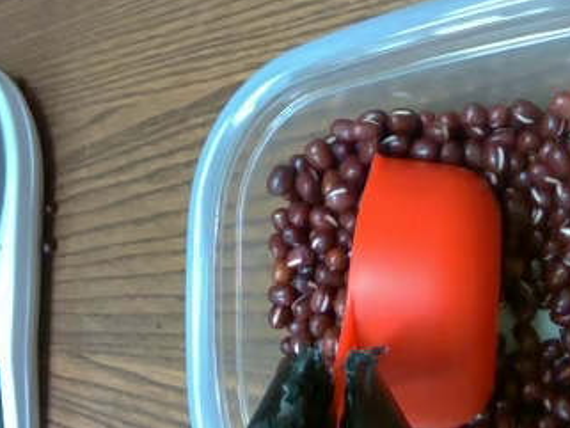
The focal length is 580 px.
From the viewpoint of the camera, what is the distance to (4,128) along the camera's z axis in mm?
306

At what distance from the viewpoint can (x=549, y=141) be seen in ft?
0.426

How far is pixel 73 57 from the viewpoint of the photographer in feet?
1.035

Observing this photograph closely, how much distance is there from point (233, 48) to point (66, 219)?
13.2 centimetres

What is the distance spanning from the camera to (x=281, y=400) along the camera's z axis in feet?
0.253

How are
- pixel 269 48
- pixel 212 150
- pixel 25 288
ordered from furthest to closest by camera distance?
pixel 25 288 > pixel 269 48 > pixel 212 150

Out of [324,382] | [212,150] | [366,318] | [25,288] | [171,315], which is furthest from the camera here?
[25,288]

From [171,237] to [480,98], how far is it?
157mm

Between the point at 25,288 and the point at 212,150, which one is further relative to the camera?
the point at 25,288

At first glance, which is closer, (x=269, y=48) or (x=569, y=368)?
(x=569, y=368)

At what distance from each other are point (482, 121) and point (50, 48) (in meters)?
0.272

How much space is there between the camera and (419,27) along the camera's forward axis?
107 millimetres

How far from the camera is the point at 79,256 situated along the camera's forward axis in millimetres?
299

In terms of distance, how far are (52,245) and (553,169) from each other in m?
0.260

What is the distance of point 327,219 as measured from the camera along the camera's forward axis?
0.505ft

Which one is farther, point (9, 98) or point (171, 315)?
point (9, 98)

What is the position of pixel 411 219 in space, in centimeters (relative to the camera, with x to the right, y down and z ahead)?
(2.7, 0.1, 12.1)

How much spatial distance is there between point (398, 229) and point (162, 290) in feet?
0.531

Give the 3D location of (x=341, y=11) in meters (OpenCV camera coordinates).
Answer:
(0.021, -0.075, 0.208)

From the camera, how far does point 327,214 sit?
0.154 m

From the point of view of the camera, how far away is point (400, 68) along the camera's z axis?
11.8 cm

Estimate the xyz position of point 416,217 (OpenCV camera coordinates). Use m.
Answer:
(0.028, 0.001, 0.121)
